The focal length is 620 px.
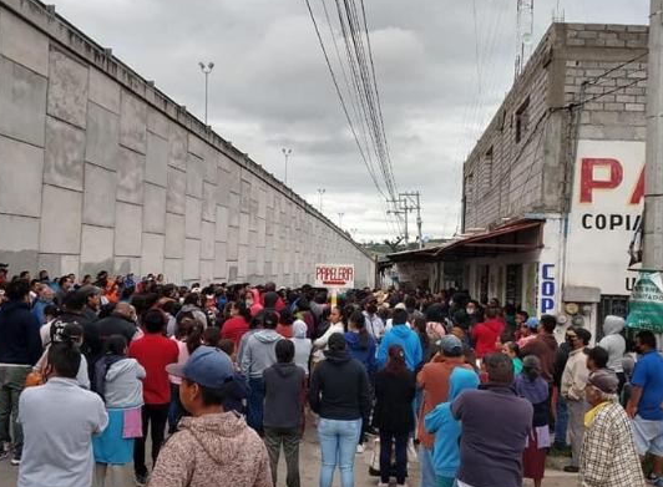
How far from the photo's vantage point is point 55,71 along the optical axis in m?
13.2

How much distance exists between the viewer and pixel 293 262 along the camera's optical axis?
41.2m

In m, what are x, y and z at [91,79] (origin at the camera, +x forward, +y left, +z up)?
(14.72, 5.52, 3.77)

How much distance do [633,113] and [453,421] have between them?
9413mm

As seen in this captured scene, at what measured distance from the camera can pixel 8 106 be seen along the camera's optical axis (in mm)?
11701

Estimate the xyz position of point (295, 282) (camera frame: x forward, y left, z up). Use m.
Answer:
(41.94, 2.37, -2.62)

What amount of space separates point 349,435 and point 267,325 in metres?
1.69

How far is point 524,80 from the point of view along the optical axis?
604 inches

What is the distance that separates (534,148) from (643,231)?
5730 mm

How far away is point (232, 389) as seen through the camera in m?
3.11

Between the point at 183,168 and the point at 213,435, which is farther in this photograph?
the point at 183,168

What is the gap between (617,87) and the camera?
12071 mm

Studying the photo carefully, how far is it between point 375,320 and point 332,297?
2278 mm

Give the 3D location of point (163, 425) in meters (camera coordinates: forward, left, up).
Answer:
(6.88, 1.85, -2.01)

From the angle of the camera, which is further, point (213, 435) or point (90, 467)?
point (90, 467)

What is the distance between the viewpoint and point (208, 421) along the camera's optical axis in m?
2.72

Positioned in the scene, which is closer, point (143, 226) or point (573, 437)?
point (573, 437)

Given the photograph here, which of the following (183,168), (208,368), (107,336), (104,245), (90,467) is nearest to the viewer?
(208,368)

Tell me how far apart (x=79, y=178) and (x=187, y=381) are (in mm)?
12623

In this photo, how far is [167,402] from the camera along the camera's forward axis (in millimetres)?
6657

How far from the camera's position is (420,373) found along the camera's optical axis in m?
5.88

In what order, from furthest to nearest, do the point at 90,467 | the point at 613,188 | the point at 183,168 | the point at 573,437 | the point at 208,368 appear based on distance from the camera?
1. the point at 183,168
2. the point at 613,188
3. the point at 573,437
4. the point at 90,467
5. the point at 208,368

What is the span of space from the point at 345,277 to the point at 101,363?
7.82 meters
